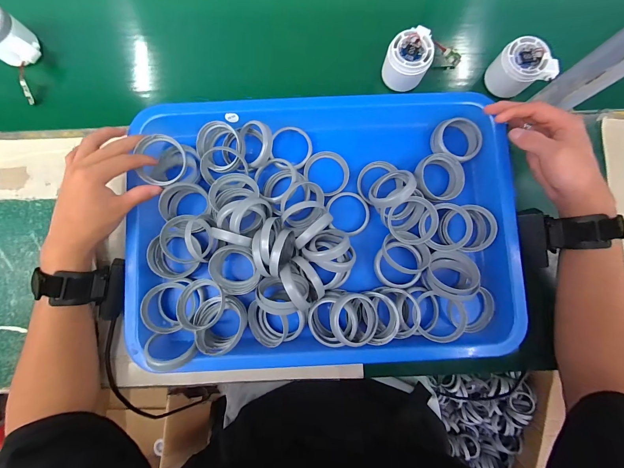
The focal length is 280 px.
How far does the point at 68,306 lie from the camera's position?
30.3 cm

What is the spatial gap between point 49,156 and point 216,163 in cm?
23.8

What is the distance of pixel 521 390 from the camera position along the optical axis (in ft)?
2.537

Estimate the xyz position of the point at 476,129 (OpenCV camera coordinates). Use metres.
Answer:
(0.217, -0.138, 0.366)

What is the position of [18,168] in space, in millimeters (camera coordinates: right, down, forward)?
(-403, -90, 381)

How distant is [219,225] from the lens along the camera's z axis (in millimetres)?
327

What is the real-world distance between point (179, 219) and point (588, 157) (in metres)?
0.461

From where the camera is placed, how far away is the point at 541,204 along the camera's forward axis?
0.357 metres

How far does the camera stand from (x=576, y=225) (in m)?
0.301

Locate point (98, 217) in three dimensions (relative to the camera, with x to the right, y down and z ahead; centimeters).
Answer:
(-22.7, -1.8, 29.5)

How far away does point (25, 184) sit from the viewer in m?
0.380

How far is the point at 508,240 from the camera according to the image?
0.339 meters

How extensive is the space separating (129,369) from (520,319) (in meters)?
0.485

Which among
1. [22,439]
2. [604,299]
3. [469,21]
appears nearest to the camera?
[22,439]

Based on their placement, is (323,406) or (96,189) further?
(323,406)

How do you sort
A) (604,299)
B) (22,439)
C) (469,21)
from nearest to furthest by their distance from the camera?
1. (22,439)
2. (604,299)
3. (469,21)

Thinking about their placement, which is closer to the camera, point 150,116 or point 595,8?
point 150,116

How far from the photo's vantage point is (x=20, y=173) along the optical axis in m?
0.381

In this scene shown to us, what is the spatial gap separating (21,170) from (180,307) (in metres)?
0.303

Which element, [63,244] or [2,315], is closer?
[63,244]

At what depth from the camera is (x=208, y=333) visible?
349 millimetres

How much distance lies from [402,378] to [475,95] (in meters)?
0.460

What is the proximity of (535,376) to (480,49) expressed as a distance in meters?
0.839
